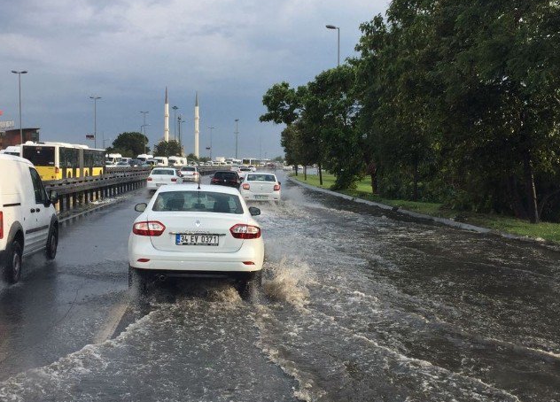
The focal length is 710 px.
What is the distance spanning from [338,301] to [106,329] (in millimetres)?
3062

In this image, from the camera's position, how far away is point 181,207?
995 centimetres

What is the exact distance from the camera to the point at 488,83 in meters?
21.1

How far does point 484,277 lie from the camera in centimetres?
1174

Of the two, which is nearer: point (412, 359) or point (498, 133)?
point (412, 359)

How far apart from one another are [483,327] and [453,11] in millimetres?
16214

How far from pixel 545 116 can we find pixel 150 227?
16.8 metres

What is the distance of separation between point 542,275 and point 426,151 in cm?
2721

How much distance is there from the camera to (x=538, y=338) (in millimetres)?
7322

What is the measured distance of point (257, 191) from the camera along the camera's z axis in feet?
112

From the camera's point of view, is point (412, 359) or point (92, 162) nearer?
point (412, 359)

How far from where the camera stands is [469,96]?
22304mm

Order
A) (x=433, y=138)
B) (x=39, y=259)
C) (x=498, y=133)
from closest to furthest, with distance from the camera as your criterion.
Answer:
1. (x=39, y=259)
2. (x=498, y=133)
3. (x=433, y=138)

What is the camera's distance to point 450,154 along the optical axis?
26.8 metres

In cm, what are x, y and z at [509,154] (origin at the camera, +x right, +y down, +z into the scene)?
(798, -162, 2467)

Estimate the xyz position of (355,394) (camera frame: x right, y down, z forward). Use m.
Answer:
(0.56, 1.43, 5.28)

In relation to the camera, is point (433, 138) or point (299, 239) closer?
point (299, 239)

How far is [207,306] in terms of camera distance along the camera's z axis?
8.79m

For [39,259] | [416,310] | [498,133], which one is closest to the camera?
[416,310]

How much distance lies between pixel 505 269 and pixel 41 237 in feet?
26.9

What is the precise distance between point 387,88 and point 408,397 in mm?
29317

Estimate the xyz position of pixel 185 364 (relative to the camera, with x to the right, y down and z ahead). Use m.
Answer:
(-0.80, 1.39, 6.08)

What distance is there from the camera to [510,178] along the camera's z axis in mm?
27374
